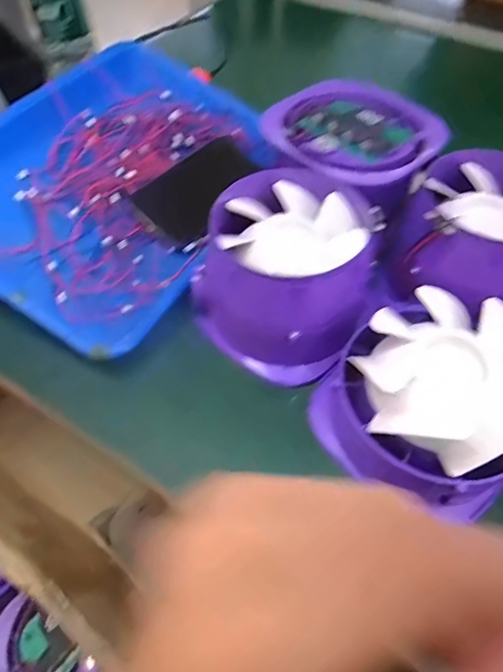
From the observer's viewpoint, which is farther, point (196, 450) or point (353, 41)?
point (353, 41)

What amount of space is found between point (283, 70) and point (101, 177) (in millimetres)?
718

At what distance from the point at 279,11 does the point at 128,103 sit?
58.8cm

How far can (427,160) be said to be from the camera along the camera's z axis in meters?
0.36

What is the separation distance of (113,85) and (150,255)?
0.708 ft

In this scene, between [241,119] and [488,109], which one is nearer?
[241,119]

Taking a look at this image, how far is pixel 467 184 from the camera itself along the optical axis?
37.9cm

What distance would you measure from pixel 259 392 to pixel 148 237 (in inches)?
6.94

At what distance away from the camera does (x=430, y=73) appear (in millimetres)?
833

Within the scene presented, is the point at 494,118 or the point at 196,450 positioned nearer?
the point at 196,450

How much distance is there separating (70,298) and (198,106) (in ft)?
0.90

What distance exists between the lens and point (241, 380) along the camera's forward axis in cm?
38.2

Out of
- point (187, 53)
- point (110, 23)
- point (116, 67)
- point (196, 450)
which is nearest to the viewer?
point (196, 450)

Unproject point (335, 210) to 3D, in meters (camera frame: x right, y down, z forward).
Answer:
(0.064, -0.095, 0.349)

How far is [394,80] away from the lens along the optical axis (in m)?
0.88

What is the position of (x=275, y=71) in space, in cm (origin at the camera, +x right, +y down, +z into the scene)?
(5.2, -57.3, 99.6)

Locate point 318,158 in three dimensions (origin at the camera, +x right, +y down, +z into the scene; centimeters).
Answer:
(5.3, -14.1, 36.5)

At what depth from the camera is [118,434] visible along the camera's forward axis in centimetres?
39.0

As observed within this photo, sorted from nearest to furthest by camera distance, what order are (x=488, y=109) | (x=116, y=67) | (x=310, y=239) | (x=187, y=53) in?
(x=310, y=239)
(x=116, y=67)
(x=488, y=109)
(x=187, y=53)

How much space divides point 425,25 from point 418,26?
1.2 cm

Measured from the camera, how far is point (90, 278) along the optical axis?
0.39m

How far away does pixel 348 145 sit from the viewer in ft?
1.24

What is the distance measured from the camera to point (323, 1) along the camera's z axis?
0.84m
